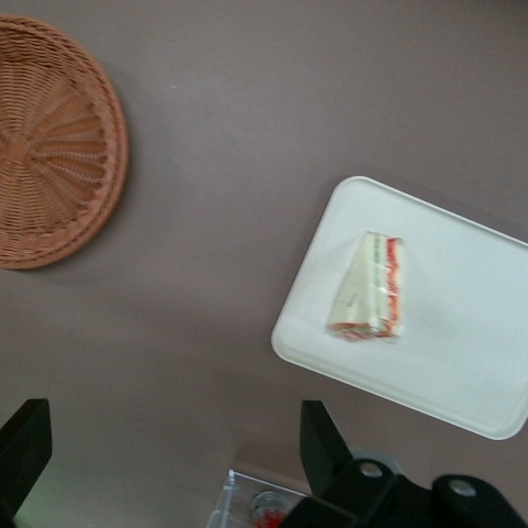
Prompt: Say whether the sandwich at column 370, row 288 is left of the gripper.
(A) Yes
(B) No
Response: (B) No

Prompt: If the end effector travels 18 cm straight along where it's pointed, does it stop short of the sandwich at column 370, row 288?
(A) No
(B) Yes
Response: (B) Yes

